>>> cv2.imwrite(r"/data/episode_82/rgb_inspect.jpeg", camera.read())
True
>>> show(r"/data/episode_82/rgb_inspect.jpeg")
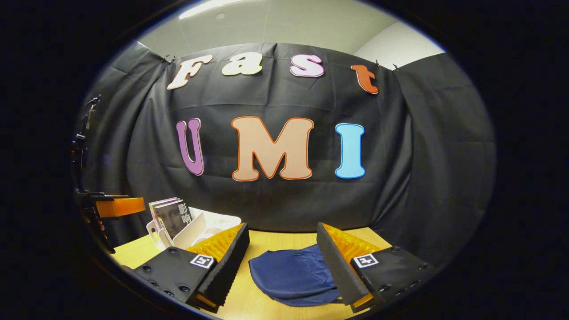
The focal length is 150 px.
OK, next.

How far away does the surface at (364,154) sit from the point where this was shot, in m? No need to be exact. Roughly 0.64 metres from the viewpoint.
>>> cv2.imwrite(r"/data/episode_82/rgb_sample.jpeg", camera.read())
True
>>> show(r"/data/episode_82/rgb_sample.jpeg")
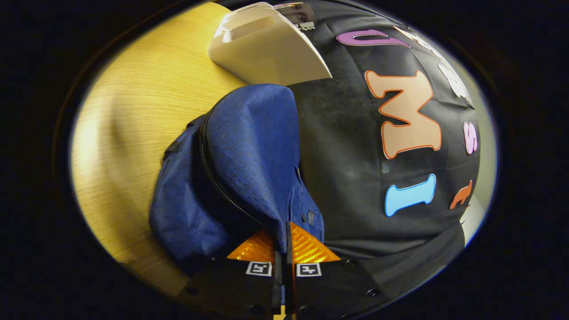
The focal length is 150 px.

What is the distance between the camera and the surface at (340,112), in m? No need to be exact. Roughly 0.44 metres.
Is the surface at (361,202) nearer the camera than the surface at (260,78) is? No
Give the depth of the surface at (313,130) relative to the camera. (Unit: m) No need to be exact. 0.49 metres, roughly.
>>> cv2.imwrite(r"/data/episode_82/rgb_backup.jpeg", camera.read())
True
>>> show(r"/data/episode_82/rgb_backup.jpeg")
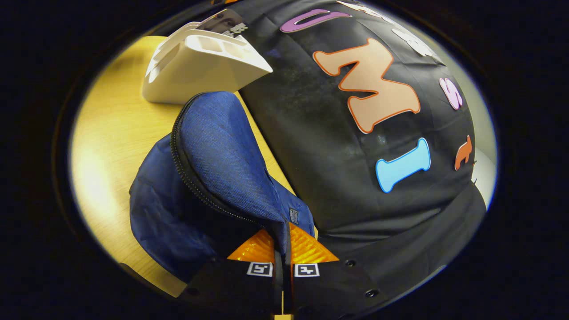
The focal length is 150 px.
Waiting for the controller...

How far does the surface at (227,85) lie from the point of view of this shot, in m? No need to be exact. Close to 0.23 metres.
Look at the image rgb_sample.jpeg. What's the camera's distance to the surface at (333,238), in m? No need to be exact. Somewhere near 0.55 metres.
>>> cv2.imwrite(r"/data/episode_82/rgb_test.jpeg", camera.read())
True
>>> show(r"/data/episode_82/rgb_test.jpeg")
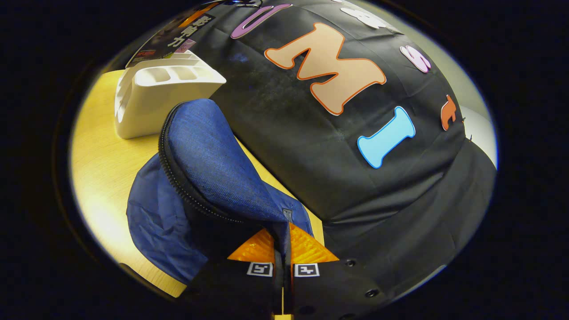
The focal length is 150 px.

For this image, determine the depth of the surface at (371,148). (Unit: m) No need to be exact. It's about 0.47 metres away.
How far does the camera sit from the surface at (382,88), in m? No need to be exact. 0.35 metres, roughly.
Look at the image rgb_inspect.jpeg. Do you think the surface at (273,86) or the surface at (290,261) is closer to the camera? the surface at (290,261)
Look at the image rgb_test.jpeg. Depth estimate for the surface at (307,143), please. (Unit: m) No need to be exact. 0.49 metres, roughly.
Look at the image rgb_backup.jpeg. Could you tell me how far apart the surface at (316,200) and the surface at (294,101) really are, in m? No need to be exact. 0.45 metres or so.
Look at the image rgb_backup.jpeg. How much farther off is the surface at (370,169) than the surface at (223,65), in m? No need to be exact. Looks like 0.31 metres.
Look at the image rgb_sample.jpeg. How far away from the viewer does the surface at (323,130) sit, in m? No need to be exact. The surface at (323,130) sits about 0.48 metres away.
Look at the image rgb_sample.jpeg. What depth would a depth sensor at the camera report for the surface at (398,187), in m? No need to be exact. Around 0.42 metres.
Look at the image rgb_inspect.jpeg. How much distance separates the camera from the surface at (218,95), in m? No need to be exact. Roughly 0.56 metres from the viewpoint.
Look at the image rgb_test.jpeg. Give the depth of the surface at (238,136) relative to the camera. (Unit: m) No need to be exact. 0.52 metres.
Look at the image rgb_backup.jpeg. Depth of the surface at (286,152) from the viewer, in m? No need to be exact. Approximately 0.53 metres.
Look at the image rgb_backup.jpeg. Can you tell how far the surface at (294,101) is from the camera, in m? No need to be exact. 0.45 metres or so.
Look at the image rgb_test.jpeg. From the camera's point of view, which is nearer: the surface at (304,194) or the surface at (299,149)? the surface at (299,149)
